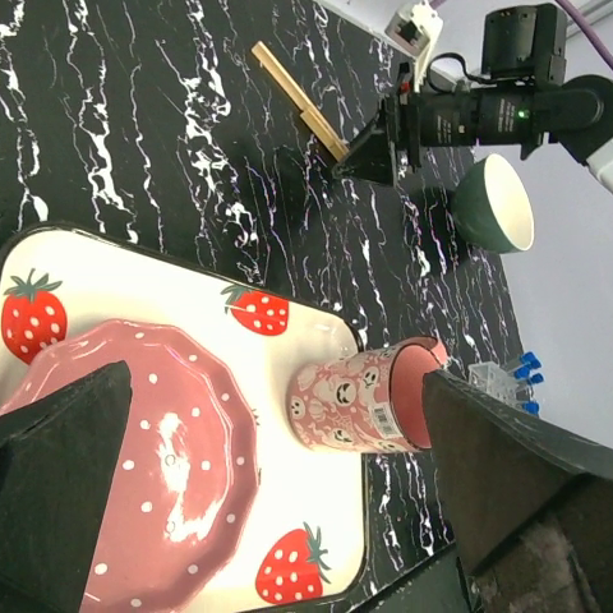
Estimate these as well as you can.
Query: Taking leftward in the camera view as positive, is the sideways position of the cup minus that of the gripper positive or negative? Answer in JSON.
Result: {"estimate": "negative"}
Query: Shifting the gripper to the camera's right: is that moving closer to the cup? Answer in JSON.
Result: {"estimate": "yes"}
